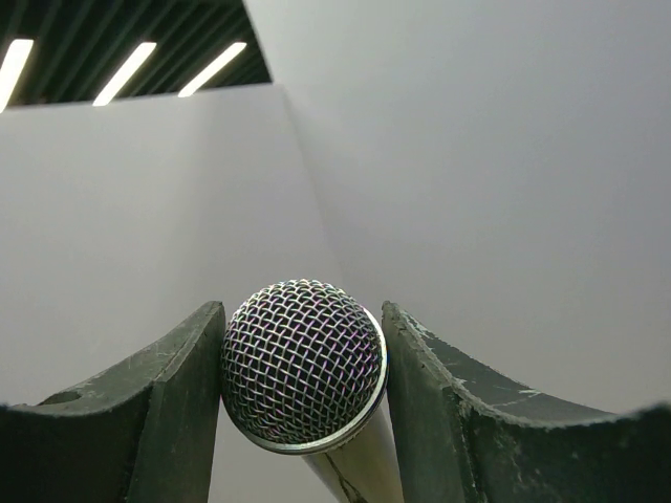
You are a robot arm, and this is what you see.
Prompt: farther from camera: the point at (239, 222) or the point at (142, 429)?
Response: The point at (239, 222).

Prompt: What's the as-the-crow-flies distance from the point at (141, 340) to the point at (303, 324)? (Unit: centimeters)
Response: ~65.8 cm.

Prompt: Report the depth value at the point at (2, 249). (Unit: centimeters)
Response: ~62.5 cm.

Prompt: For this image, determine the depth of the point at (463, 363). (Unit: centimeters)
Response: ~10.3 cm.

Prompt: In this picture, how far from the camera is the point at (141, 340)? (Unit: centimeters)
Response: ~70.1 cm.

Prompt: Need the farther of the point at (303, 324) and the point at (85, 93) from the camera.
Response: The point at (85, 93).

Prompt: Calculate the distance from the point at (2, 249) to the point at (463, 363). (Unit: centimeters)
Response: ~73.1 cm.

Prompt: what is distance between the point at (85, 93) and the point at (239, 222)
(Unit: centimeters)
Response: ~352.7 cm.

